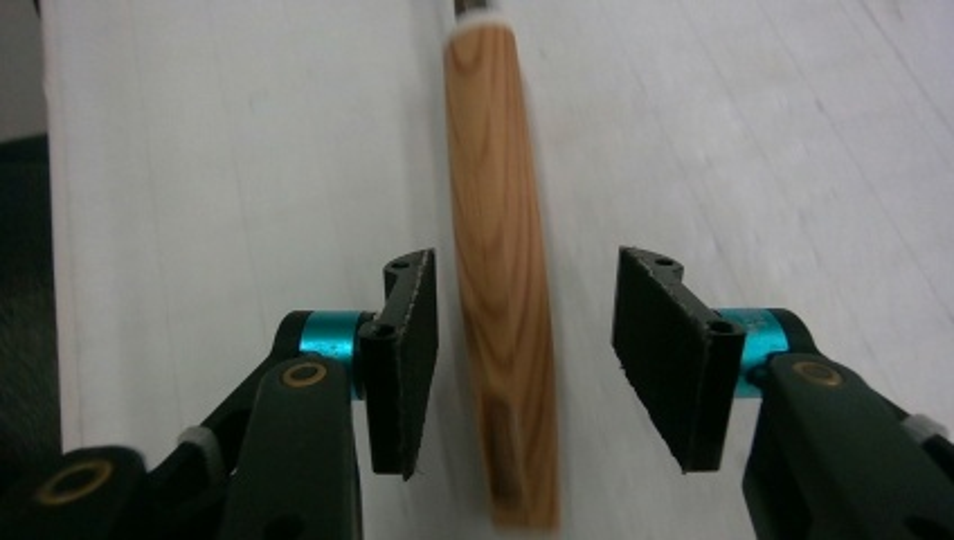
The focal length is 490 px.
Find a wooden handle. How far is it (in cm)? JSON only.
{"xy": [502, 226], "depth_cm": 10.9}
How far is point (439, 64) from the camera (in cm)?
14.5
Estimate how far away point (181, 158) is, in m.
0.136
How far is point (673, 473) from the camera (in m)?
0.112
